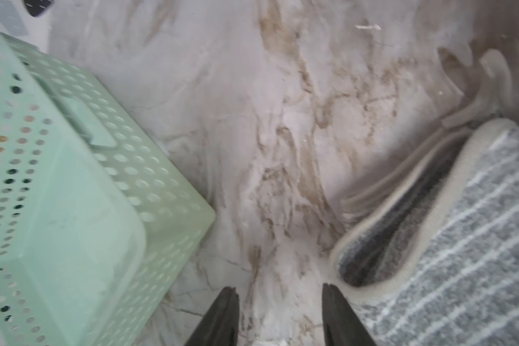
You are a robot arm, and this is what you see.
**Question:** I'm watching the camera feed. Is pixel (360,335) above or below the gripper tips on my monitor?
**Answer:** Below.

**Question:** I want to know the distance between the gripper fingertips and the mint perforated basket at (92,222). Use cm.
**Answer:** Approximately 27.9cm.

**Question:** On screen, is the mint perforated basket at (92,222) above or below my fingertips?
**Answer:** Above.

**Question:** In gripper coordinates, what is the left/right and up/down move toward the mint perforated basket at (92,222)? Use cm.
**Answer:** 22.4cm to the left, then 8.0cm down.

